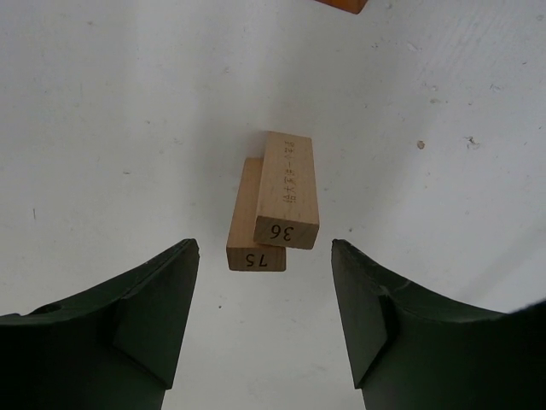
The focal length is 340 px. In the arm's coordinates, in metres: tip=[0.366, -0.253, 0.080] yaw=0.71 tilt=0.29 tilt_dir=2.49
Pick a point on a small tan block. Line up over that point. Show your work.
Small tan block: pixel (287, 213)
Spot straight below the gripper: (262, 246)
Error right in the picture ≈ 0.012 m
Error up in the picture ≈ 0.024 m
Picture right, in the arm's axes = (cos(yaw), sin(yaw)) = (cos(0.71), sin(0.71)) = (0.758, 0.652)
Picture up, in the arm's axes = (-sin(yaw), cos(yaw)) = (-0.652, 0.758)
Move = error right × picture right + error up × picture up = 0.012 × (0.758, 0.652) + 0.024 × (-0.652, 0.758) = (-0.007, 0.026) m
New position = tip + move = (0.366, -0.253) + (-0.007, 0.026) = (0.359, -0.227) m
Distance to move = √((-0.007)² + 0.026²) = 0.027 m
Already lined up (within 0.02 m)? 0.027 ≥ 0.02, so no
